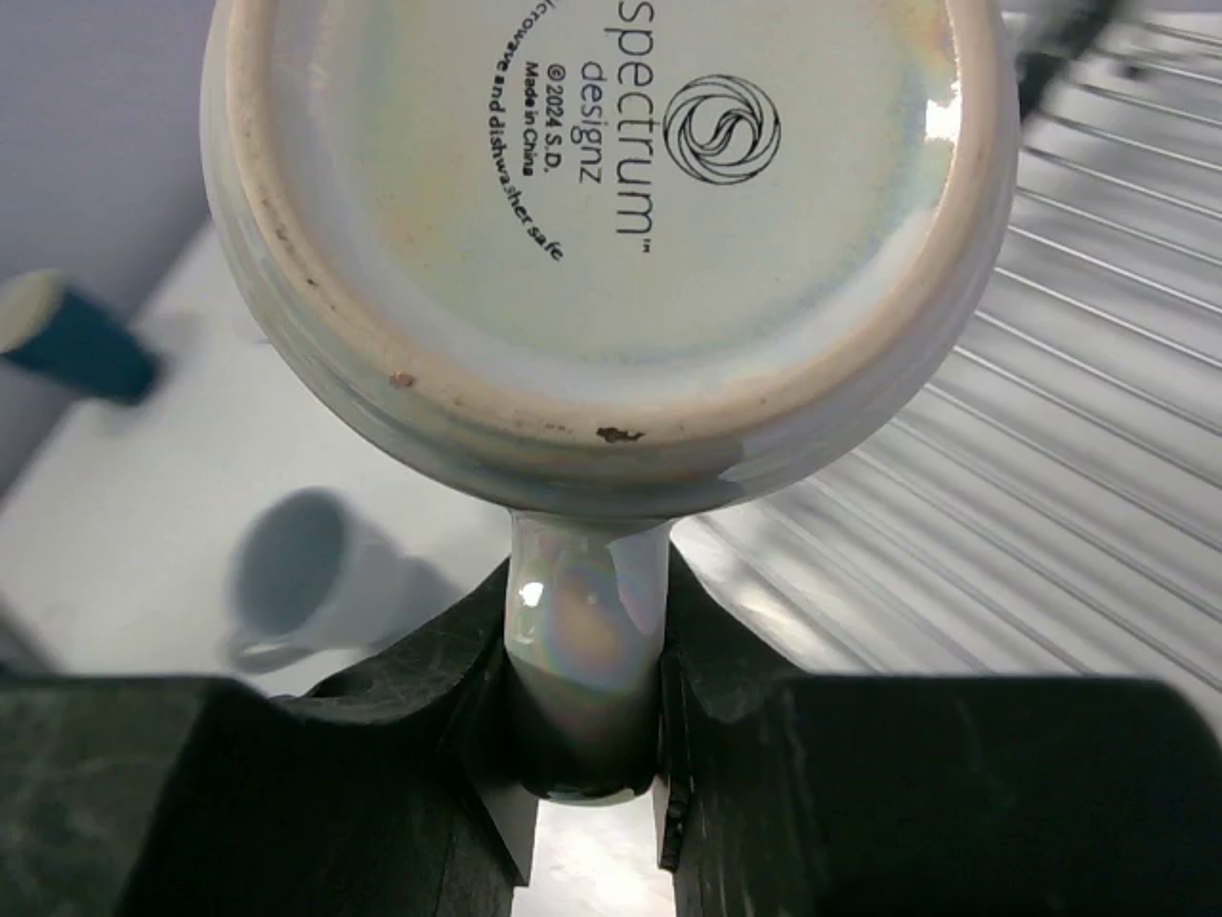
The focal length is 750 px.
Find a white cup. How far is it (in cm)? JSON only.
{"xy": [319, 577], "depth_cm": 44.0}
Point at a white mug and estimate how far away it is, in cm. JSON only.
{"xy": [617, 258], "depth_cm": 7.9}
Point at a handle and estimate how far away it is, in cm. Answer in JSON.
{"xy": [587, 581], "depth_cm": 9.2}
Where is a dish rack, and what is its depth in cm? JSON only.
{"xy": [1028, 524], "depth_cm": 35.7}
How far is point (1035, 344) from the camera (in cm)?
39.1
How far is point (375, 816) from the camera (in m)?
0.054
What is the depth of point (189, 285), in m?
0.742
